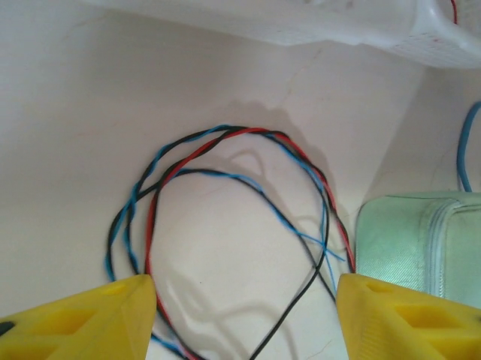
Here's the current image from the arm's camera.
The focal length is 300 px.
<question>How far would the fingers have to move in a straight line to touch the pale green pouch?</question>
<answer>9.6 in</answer>
